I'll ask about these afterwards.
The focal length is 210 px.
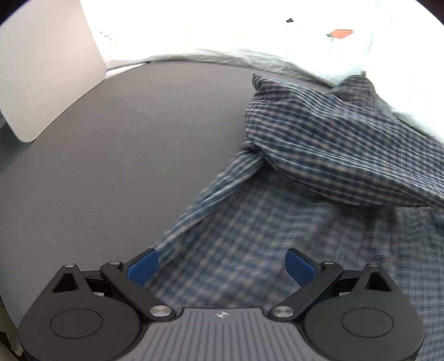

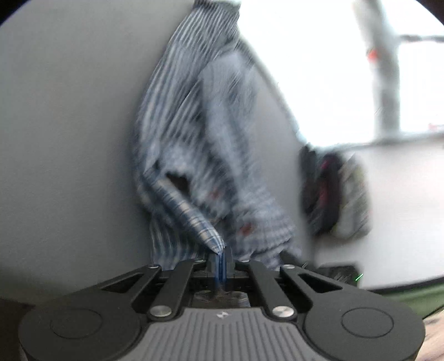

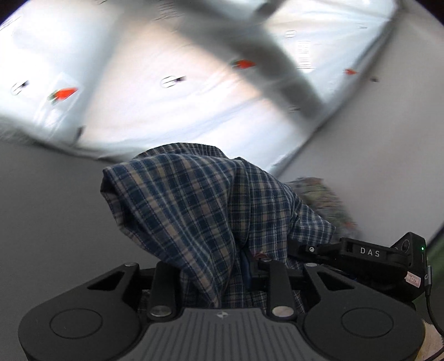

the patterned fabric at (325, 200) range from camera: 656 millimeters
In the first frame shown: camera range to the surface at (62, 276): 72 millimeters
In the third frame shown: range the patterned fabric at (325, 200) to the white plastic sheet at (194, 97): 534 millimeters
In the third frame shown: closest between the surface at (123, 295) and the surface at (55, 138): The surface at (123, 295)
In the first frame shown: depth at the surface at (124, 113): 372 millimeters
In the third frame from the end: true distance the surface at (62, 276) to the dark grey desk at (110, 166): 248 millimeters
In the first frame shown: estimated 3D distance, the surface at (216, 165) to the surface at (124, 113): 263 millimeters
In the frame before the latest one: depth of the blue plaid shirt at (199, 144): 259 millimeters
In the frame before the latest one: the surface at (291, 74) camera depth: 638 millimeters
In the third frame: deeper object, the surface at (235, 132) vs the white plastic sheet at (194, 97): The surface at (235, 132)
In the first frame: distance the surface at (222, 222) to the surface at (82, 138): 344 millimeters
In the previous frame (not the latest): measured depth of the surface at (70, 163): 140 millimeters
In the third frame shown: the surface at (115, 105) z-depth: 434 millimeters
